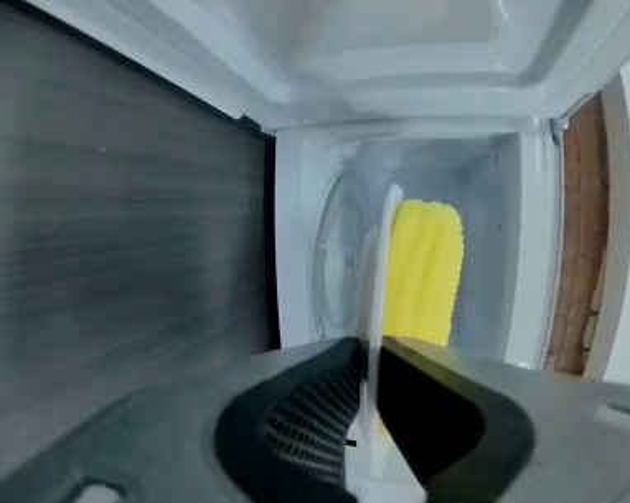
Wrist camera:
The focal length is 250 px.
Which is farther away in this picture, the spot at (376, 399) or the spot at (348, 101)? the spot at (348, 101)
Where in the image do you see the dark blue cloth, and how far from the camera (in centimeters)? dark blue cloth not found
